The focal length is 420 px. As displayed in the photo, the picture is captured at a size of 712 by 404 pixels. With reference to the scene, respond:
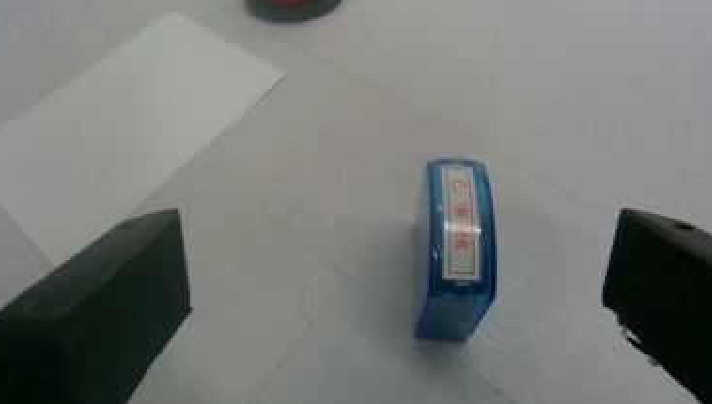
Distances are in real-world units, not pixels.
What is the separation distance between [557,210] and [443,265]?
94 millimetres

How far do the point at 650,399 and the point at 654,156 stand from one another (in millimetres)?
110

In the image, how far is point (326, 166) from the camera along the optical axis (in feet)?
0.680

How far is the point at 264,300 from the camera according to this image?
0.580 feet

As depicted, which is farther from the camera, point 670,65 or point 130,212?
point 670,65

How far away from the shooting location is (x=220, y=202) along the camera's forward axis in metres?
0.201

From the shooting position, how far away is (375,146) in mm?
211

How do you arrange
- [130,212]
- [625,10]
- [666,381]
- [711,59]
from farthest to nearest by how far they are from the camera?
1. [625,10]
2. [711,59]
3. [130,212]
4. [666,381]

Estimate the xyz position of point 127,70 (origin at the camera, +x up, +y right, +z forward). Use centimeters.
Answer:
(7.9, -13.7, 25.1)

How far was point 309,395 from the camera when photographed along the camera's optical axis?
15.8cm

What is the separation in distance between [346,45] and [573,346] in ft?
0.631

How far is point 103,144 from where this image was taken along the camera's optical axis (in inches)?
8.81

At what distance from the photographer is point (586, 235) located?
0.180 m

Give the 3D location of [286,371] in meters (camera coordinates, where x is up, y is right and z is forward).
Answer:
(-0.065, -0.027, 0.163)

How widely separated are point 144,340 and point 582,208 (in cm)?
18.0

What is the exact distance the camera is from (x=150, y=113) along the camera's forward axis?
0.761 feet

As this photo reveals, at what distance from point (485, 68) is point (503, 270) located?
0.382 ft

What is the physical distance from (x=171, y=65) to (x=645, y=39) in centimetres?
27.3

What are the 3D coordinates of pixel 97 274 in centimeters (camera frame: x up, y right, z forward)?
(-1.1, -3.9, 6.3)

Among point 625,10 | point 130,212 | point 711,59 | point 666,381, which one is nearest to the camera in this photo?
point 666,381

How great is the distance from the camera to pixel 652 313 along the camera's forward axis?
79mm

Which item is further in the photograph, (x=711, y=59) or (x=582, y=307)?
(x=711, y=59)

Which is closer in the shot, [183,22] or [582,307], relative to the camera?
[582,307]
